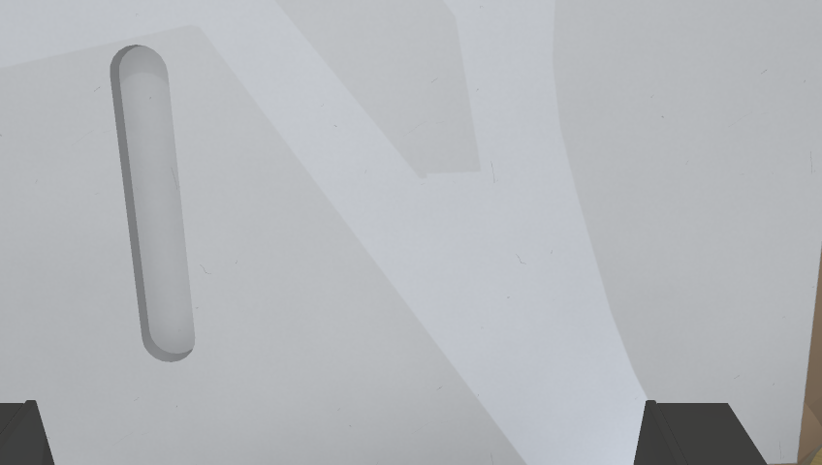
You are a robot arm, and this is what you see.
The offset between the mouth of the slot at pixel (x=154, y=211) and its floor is 0.2 inches.
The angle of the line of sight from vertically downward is 13 deg.
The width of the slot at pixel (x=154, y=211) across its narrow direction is 0.4 inches.
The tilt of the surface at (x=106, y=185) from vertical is 90 deg.
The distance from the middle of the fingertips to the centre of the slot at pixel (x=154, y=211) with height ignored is 2.0 inches.
